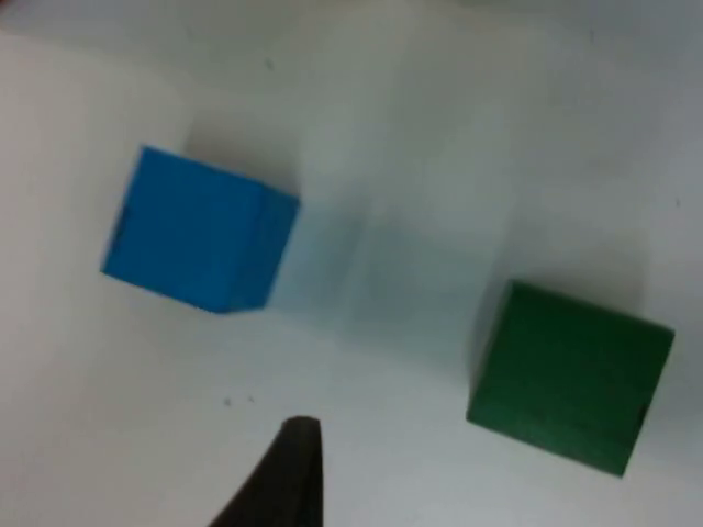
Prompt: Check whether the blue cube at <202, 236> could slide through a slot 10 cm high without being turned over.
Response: yes

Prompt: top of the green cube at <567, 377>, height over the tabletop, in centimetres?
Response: 4.8 cm

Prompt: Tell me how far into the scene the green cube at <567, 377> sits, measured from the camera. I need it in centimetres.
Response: 20.5 cm

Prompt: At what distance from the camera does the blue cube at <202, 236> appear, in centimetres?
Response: 23.0 cm

